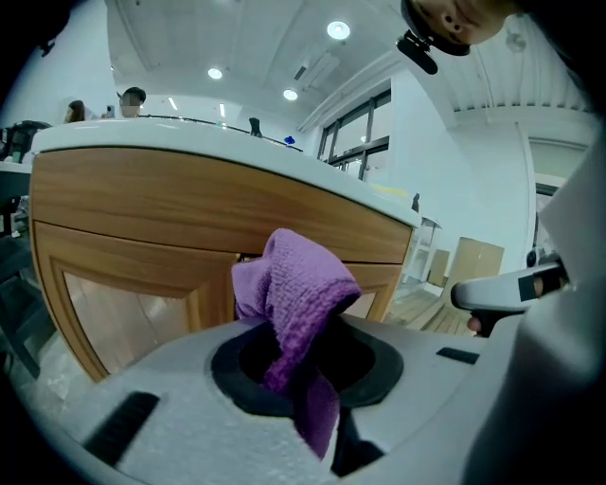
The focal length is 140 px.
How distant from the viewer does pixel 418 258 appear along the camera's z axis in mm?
1600

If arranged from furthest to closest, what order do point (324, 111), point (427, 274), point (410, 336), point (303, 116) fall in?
1. point (303, 116)
2. point (324, 111)
3. point (427, 274)
4. point (410, 336)

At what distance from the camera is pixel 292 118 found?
495.1 cm

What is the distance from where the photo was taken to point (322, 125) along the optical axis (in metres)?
4.779

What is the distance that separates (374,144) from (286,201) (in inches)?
157.61

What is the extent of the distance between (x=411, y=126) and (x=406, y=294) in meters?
2.940

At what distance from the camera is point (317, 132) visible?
16.111 feet

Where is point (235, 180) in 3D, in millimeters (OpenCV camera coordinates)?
(-52, -47, 100)

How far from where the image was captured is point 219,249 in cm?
10.6

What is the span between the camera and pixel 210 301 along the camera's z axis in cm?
11.0

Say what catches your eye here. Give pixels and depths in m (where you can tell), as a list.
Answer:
- purple cloth (294,294): 0.075 m
- cabinet doors (123,274)

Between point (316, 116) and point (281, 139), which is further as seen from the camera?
point (281, 139)

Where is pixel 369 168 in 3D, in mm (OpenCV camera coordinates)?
(1673, -1801, 3135)

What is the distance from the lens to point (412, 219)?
0.212 m

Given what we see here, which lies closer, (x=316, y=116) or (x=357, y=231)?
(x=357, y=231)

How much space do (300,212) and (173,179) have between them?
0.354 ft

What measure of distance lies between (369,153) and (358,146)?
47.5 centimetres

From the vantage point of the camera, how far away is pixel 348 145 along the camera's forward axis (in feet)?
12.434
